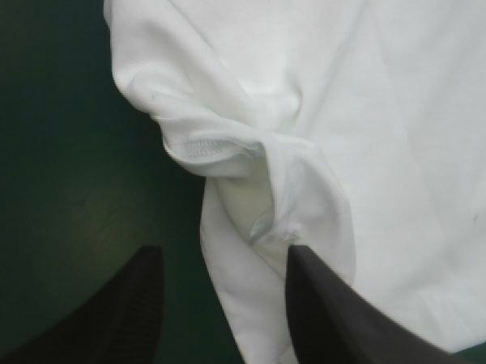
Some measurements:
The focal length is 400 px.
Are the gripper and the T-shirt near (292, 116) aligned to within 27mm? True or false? false
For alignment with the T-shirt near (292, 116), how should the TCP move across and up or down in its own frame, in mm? 32mm right / 28mm up
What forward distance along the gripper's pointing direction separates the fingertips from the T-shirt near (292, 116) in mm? 87mm
